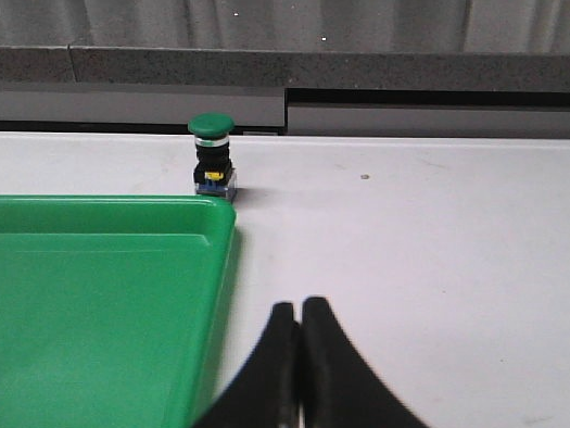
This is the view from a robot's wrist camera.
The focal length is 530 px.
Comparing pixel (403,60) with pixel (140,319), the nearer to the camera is pixel (140,319).
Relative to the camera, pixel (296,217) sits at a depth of 18 inches.
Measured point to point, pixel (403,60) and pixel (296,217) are 8 inches apart.
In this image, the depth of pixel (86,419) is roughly 12 inches.
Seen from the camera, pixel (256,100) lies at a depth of 23 inches.
